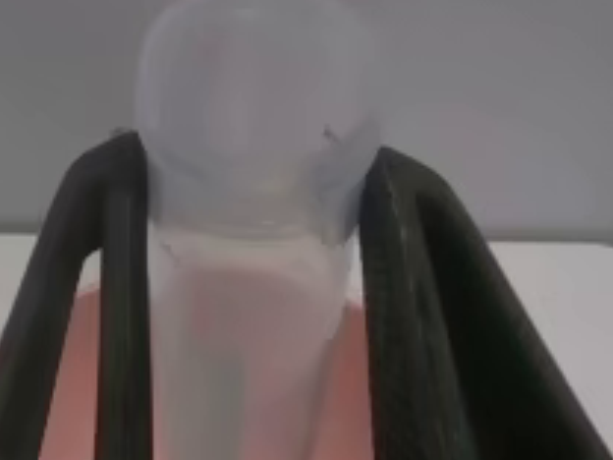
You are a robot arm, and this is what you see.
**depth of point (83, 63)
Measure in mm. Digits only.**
300

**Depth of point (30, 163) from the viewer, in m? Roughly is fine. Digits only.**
0.33

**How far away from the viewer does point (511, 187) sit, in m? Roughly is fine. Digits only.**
0.35

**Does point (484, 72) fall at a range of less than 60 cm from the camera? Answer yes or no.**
Yes.

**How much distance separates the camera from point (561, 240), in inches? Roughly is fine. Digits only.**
15

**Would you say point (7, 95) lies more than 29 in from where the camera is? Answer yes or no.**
No.

